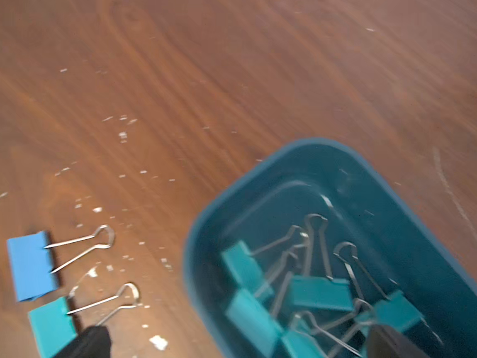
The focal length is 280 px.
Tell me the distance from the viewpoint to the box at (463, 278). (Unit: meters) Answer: 0.197
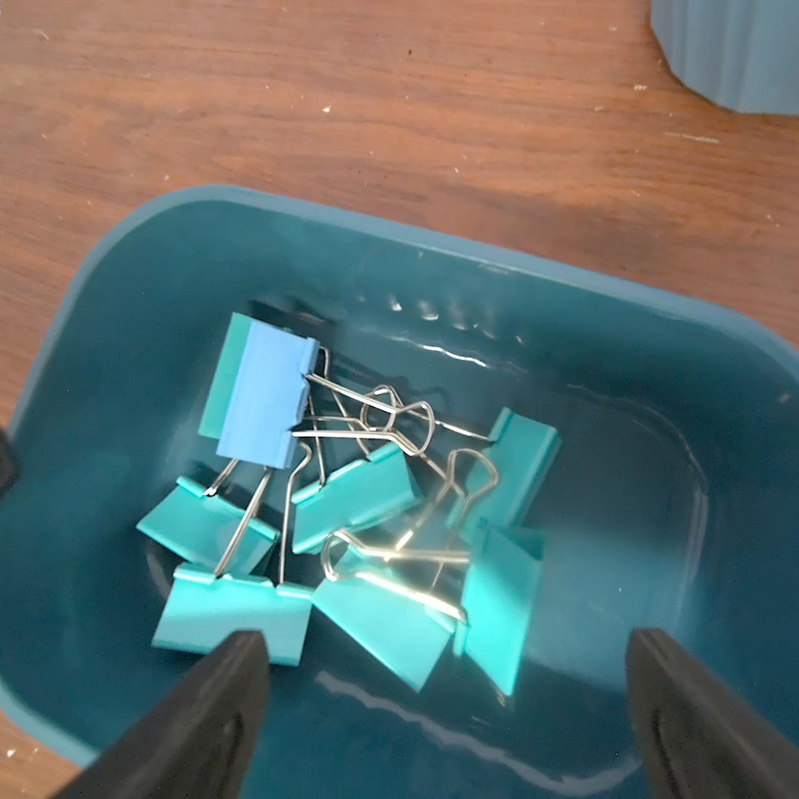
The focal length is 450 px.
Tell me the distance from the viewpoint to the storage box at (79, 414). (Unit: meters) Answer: 0.169
